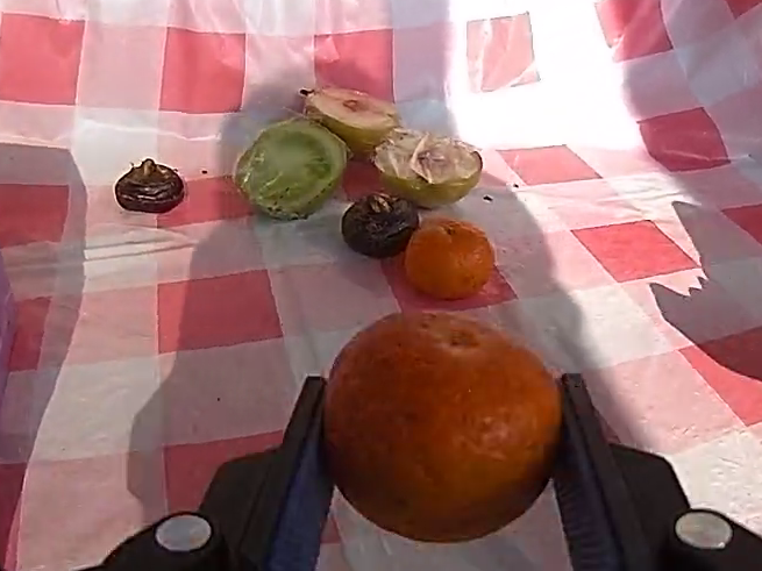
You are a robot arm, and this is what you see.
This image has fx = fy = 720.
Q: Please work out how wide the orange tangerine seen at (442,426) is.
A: 3.5 centimeters
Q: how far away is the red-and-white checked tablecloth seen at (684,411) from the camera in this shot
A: 28.4 centimeters
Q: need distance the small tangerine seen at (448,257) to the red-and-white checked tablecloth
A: 12.6 centimeters
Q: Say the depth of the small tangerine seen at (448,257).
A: 32.9 centimeters
